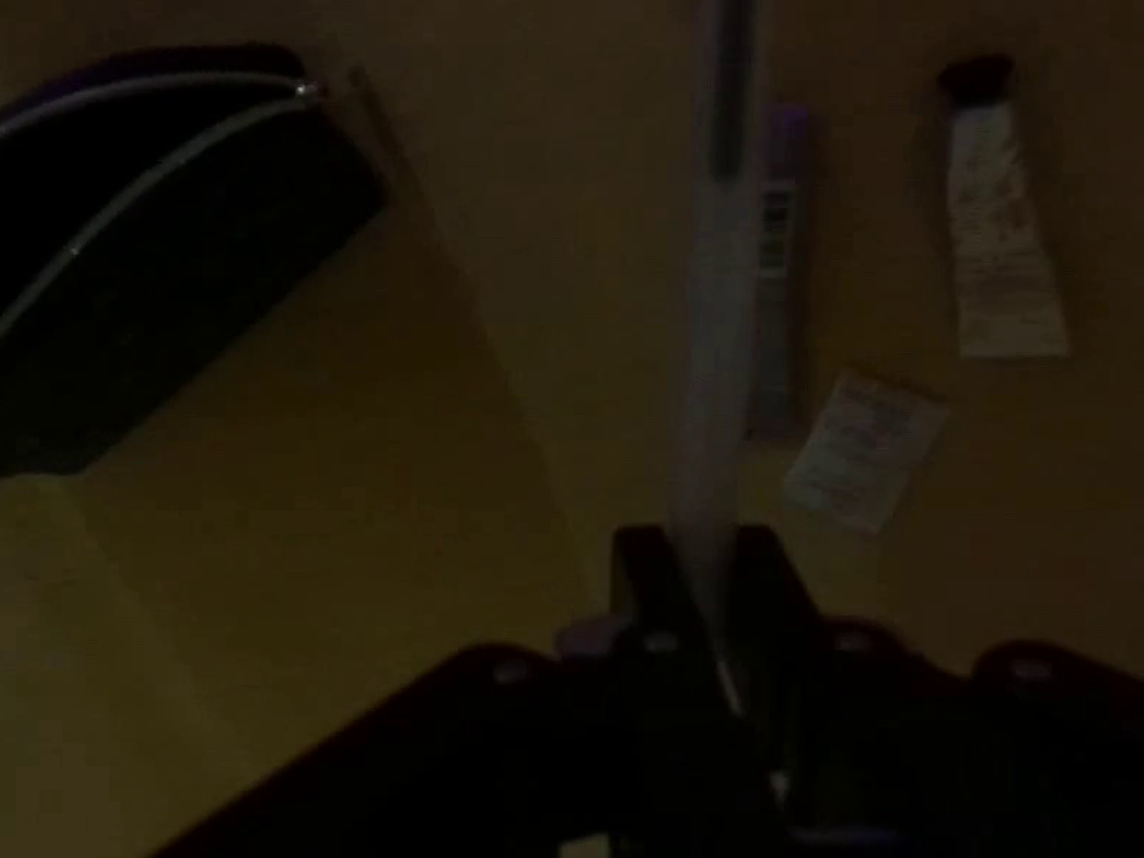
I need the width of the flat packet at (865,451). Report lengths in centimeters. 3.3
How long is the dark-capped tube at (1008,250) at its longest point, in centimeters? 8.1
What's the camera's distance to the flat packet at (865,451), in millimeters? 317
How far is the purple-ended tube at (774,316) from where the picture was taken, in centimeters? 29.7
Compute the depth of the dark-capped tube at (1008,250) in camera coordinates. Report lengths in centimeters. 28.3
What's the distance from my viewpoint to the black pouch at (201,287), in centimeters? 28.4
